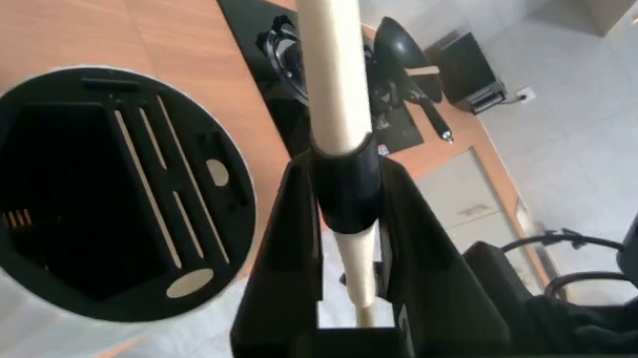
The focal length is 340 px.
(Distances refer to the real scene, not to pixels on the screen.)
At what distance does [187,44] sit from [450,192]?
1629mm

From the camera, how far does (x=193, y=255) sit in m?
0.17

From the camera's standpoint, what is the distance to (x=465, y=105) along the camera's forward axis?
164.8 centimetres

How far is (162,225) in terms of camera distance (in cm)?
17.0

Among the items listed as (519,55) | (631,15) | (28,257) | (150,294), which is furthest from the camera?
(519,55)

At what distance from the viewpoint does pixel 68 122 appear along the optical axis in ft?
0.50

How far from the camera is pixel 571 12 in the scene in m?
1.53

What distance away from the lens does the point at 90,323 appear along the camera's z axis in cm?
13.0

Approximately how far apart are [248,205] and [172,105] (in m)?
0.07

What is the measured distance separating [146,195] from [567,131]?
6.535 ft

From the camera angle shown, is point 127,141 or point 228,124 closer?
point 127,141

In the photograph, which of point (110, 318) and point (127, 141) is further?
point (127, 141)

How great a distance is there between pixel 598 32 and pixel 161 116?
1.98 meters

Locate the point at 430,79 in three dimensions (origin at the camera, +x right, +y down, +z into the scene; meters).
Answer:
(0.297, -0.266, 0.894)

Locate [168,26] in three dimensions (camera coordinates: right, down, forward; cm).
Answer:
(-21.8, -22.3, 49.3)

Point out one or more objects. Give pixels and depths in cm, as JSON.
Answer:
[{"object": "spoon", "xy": [190, 286], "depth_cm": 16.6}]

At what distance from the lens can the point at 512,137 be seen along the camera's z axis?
5.860 ft

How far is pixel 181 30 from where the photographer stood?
509 millimetres
